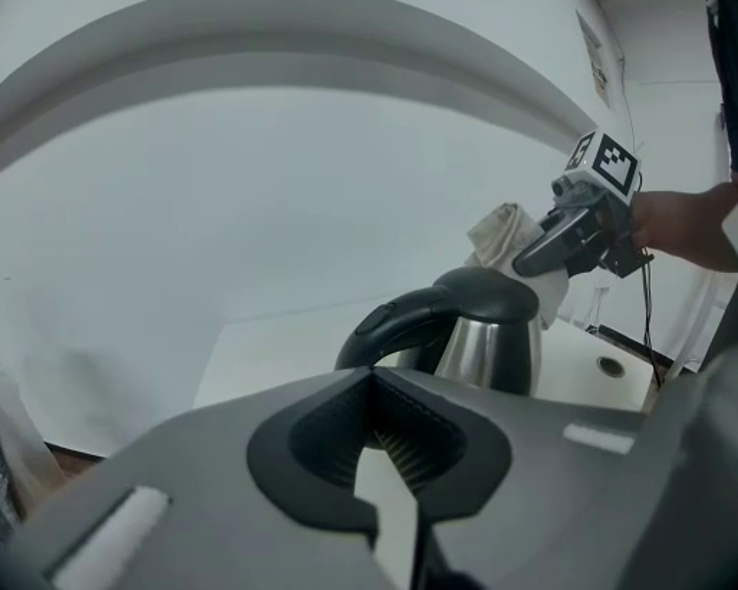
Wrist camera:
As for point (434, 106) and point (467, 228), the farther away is point (467, 228).
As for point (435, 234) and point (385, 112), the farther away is point (435, 234).
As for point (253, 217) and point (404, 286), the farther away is point (404, 286).
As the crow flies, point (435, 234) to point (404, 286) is 18 cm.
